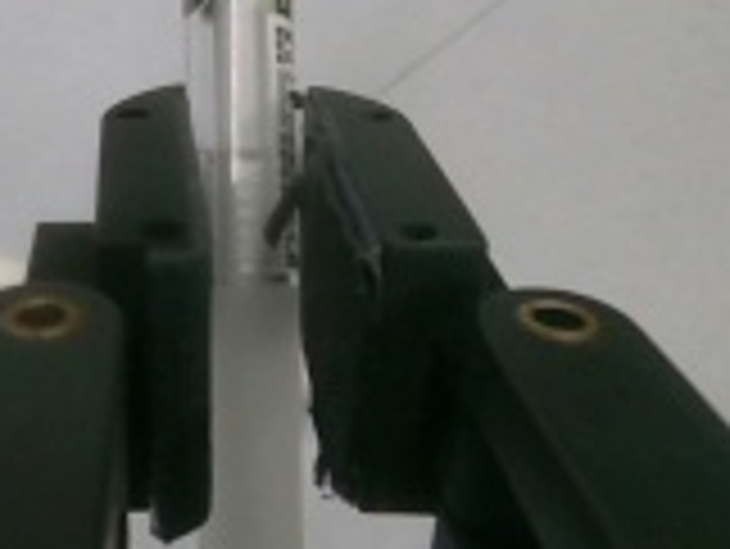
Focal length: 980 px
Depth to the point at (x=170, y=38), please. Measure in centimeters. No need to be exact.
22
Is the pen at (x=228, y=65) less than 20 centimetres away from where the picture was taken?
Yes
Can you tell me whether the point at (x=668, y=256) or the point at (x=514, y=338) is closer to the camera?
point at (x=514, y=338)
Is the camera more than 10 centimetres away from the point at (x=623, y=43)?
Yes
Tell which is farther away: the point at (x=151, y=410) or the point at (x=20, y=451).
point at (x=151, y=410)
